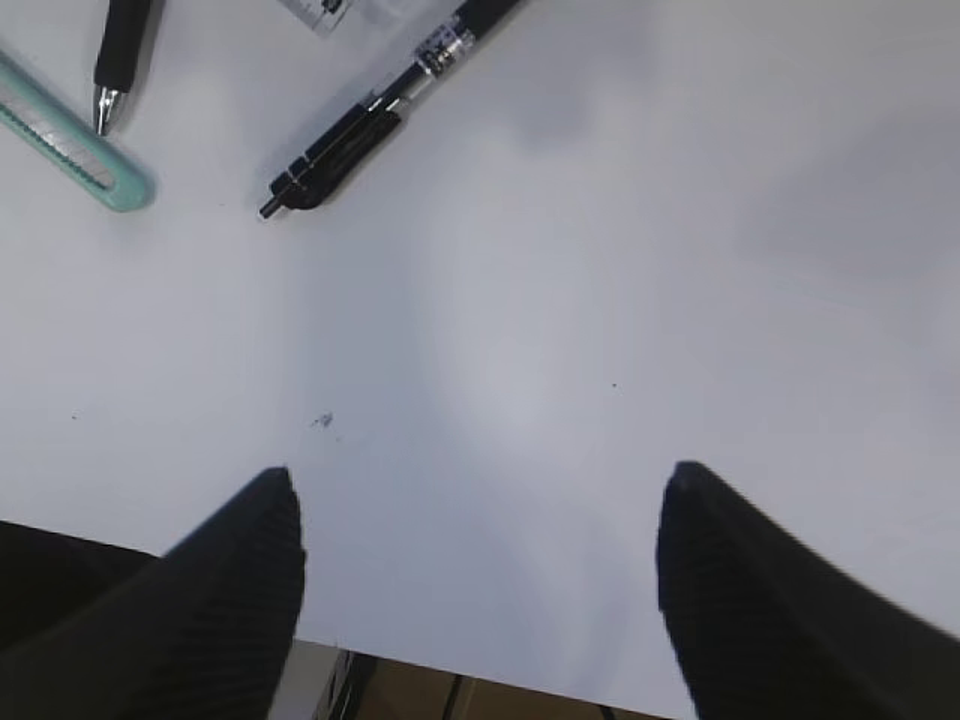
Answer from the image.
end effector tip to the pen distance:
0.163 meters
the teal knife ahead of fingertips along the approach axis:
0.157 meters
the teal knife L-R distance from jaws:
left by 0.132 meters
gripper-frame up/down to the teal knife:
up by 0.026 meters
